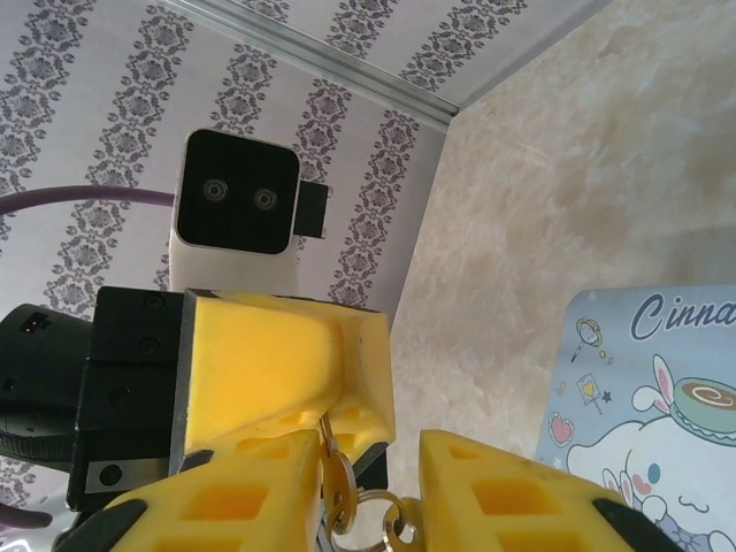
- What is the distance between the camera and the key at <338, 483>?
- 8.7 centimeters.
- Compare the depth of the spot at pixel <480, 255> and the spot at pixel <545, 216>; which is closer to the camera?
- The spot at pixel <545, 216>.
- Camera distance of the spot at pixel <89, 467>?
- 13.5 centimeters.
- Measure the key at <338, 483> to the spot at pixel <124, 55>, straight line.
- 78.7 centimeters.
